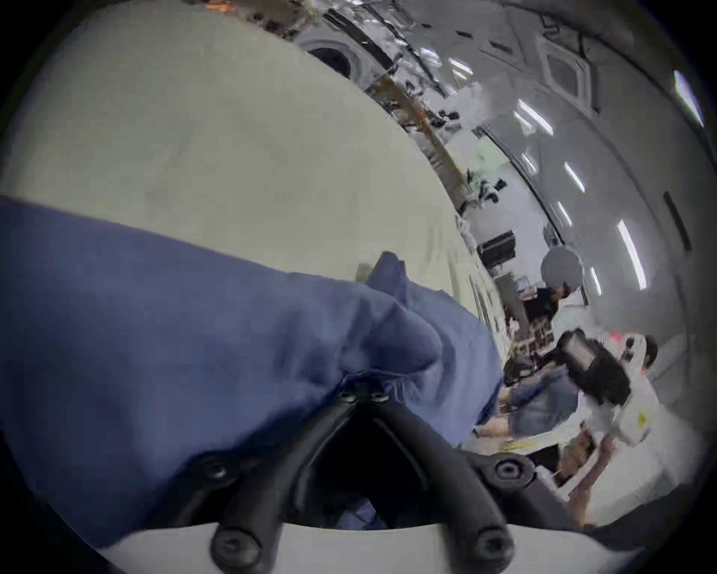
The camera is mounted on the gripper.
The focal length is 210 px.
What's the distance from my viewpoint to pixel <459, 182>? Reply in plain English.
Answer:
Looking through the camera, pixel <459, 182> is about 205.5 centimeters away.
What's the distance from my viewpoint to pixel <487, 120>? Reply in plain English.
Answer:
Looking through the camera, pixel <487, 120> is about 446.8 centimeters away.
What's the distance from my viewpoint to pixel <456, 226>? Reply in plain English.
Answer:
Looking through the camera, pixel <456, 226> is about 65.4 centimeters away.
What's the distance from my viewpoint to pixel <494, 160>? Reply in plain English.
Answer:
Looking through the camera, pixel <494, 160> is about 379.0 centimeters away.
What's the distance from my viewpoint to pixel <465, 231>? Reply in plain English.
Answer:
Looking through the camera, pixel <465, 231> is about 64.6 centimeters away.
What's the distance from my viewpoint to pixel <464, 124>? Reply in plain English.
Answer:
Looking through the camera, pixel <464, 124> is about 472.3 centimeters away.
